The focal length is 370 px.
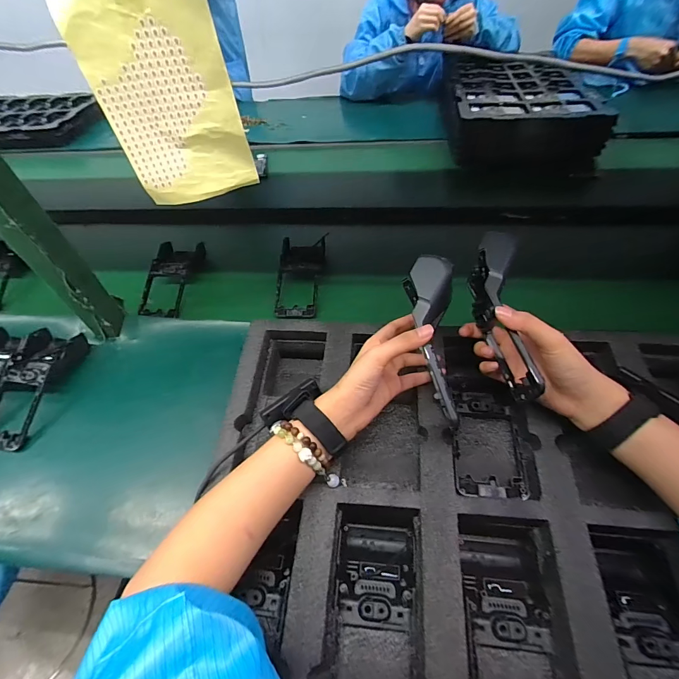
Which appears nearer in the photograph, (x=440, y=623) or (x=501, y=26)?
(x=440, y=623)

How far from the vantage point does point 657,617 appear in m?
0.319

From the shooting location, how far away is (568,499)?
356 millimetres

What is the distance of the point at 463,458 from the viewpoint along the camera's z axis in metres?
0.395

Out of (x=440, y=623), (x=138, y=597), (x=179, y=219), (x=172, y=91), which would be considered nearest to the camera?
(x=138, y=597)

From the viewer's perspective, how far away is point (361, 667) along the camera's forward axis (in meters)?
0.312

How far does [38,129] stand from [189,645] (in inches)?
57.02

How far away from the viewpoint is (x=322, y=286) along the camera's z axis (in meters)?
0.669

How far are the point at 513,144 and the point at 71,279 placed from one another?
0.897 m

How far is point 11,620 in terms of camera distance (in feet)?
3.181

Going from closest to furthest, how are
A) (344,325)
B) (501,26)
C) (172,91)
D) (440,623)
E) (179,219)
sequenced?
(440,623), (172,91), (344,325), (179,219), (501,26)

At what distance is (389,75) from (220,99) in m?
1.004

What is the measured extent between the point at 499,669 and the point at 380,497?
161mm

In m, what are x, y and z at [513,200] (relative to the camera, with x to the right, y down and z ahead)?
(0.415, -0.332, 0.874)

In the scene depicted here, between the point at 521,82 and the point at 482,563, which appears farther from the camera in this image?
the point at 521,82

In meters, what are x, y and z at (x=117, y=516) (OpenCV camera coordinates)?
(-0.273, 0.218, 0.449)

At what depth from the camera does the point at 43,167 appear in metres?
1.009

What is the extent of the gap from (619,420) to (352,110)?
120.7cm

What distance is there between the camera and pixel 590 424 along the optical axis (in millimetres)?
363

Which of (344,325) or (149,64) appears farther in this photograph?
(344,325)

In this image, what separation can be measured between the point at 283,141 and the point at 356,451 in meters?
0.993

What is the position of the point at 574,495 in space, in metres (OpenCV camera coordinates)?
(0.230, 0.153, 0.357)

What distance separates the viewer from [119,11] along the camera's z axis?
0.961 ft
